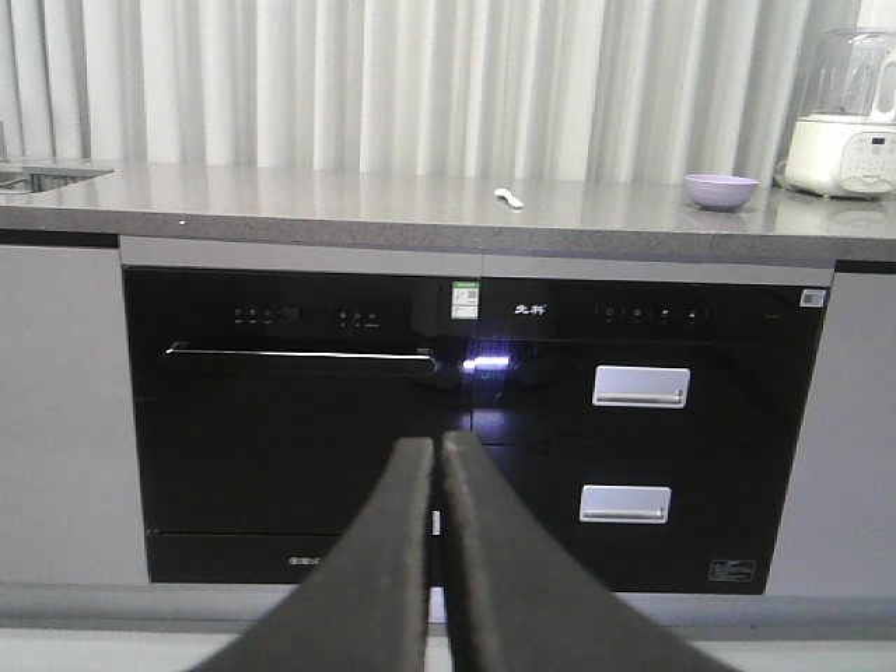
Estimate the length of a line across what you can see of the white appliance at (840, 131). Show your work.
Physical span ≈ 37.2 cm
Opposite edges: (840, 30), (840, 195)
Span in the image = 195 - 30 = 165 px
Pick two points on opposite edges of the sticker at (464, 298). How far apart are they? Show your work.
Physical span ≈ 6.2 cm
Opposite edges: (463, 318), (466, 281)
Span in the image = √((466 - 463)² + (318 - 281)²) = 37 px
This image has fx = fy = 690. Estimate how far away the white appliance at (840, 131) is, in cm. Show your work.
Distance from the camera = focal length × physical span / span in the image = 690 × 37.2 / 165 = 155.6 cm
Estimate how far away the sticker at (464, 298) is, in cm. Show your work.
Distance from the camera = focal length × physical span / span in the image = 690 × 6.2 / 37 = 115.6 cm
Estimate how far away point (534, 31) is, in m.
1.616
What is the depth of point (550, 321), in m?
1.178
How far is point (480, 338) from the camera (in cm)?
118.4
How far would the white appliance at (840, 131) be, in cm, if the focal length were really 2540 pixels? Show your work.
Distance from the camera = focal length × physical span / span in the image = 2540 × 37.2 / 165 = 572.7 cm
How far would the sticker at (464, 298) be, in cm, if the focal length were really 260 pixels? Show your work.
Distance from the camera = focal length × physical span / span in the image = 260 × 6.2 / 37 = 43.6 cm
